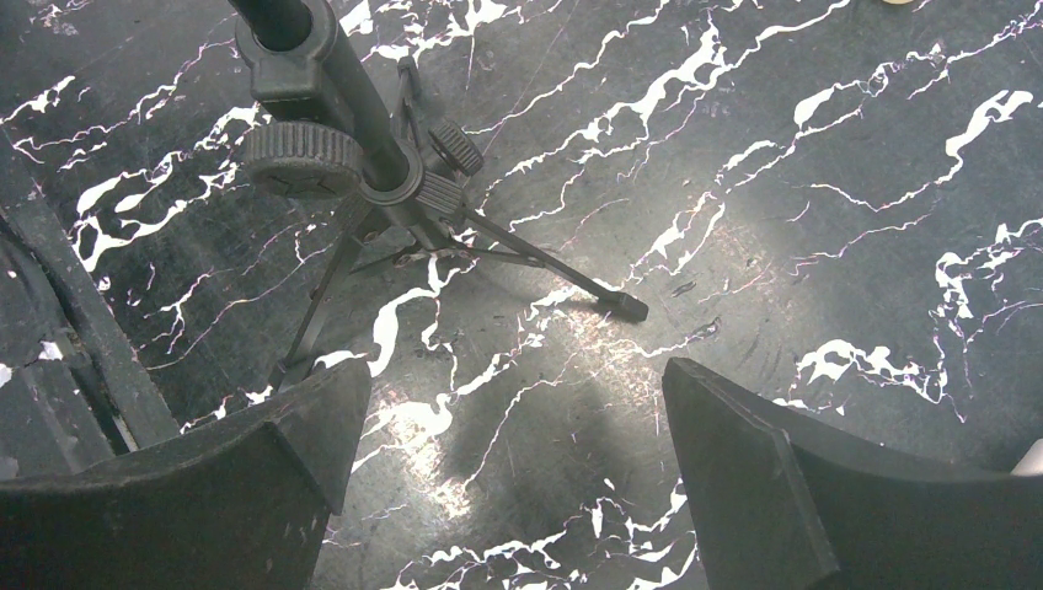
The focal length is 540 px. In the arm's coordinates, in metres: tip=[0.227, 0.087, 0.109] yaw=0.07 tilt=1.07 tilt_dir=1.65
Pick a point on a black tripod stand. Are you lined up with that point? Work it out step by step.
Black tripod stand: at (327, 154)
Going straight down, the gripper lands at: (522, 384)
Offset right in the image ≈ -0.033 m
Offset up in the image ≈ 0.035 m
Image right, in the arm's axes = (cos(yaw), sin(yaw)) = (cos(0.07), sin(0.07)) = (0.998, 0.070)
Image up, in the arm's axes = (-sin(yaw), cos(yaw)) = (-0.070, 0.998)
Move = offset right × image right + offset up × image up = -0.033 × (0.998, 0.070) + 0.035 × (-0.070, 0.998) = (-0.035, 0.033) m
Target = tip + move = (0.227, 0.087) + (-0.035, 0.033) = (0.192, 0.120) m
Distance to move = √((-0.035)² + 0.033²) = 0.048 m
Lined up (within 0.02 m)? 0.048 ≥ 0.02, so no
